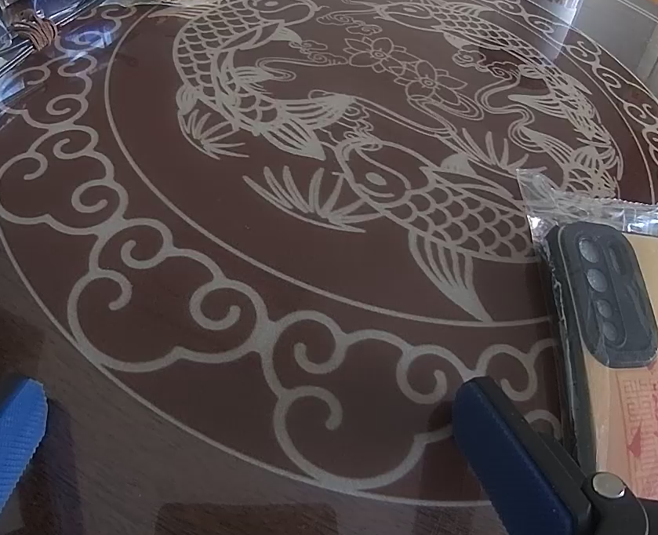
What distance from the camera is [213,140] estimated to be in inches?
6.55

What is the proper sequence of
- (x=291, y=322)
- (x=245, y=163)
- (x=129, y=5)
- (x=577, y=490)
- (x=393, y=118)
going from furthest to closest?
(x=129, y=5) → (x=393, y=118) → (x=245, y=163) → (x=291, y=322) → (x=577, y=490)

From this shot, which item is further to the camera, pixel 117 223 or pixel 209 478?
pixel 117 223

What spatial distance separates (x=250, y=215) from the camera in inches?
5.91

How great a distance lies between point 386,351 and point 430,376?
14 mm

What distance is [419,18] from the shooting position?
24.2 centimetres

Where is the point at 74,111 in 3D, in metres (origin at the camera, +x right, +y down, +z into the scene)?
(-0.101, -0.063, 0.167)

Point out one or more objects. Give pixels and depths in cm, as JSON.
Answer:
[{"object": "dark phone case", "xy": [599, 298], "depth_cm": 13.7}]

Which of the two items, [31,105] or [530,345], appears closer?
[530,345]

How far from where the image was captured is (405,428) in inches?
4.74

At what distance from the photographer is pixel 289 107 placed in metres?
0.182

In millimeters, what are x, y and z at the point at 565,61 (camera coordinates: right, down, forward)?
(147, -117, 244)

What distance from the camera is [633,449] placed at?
11.0 centimetres

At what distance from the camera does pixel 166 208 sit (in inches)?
5.80

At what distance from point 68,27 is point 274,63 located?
0.385 ft

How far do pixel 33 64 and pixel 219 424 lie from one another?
0.191 metres

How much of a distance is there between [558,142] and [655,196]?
5.7cm

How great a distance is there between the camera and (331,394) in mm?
123
